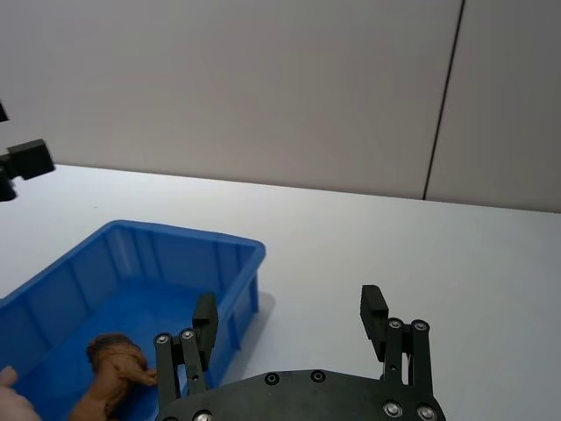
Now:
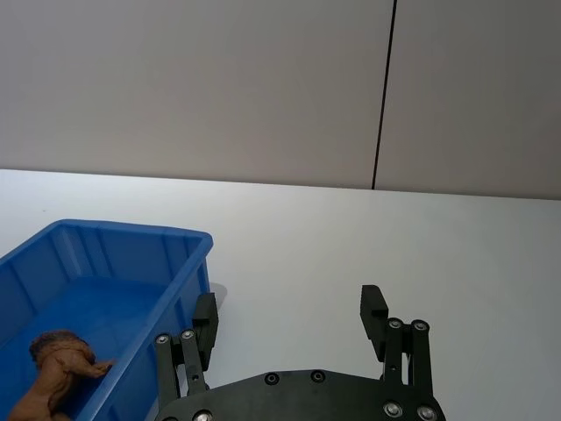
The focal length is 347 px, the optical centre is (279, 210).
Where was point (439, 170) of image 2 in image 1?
[499, 182]
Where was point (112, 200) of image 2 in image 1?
[159, 200]
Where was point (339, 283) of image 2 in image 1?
[393, 300]
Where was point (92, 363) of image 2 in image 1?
[145, 370]
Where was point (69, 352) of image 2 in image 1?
[124, 357]
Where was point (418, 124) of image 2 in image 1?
[479, 133]
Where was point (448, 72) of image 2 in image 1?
[518, 77]
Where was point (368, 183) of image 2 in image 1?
[420, 192]
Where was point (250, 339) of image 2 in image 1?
[300, 355]
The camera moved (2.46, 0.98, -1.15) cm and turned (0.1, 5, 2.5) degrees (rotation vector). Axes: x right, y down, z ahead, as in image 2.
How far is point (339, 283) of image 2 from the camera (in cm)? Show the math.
In image 1: (393, 300)
Lens distortion: small
With the camera's turn undone = (393, 300) rotated by (-0.1, -5, -2.5) degrees = (364, 294)
Shift in x = 364 - 339 = 25 px
Pixels from centre = 364 - 279 = 85 px
Depth = (focal length * move right - pixels from centre * move ahead) / shift = (347 * 2.46 - 85 * (-1.15)) / 25 = (853.62 - (-97.75)) / 25 = 951.37 / 25 = 38.1 cm
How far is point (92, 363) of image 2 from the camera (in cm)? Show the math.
In image 1: (145, 370)
Lens distortion: small
With the camera's turn undone = (145, 370) rotated by (-0.1, -5, -2.5) degrees = (116, 383)
Shift in x = 116 - 92 = 24 px
Pixels from centre = 116 - 279 = -163 px
Depth = (focal length * move right - pixels from centre * move ahead) / shift = (347 * 2.46 - (-163) * (-1.15)) / 24 = (853.62 - 187.45) / 24 = 666.17 / 24 = 27.8 cm
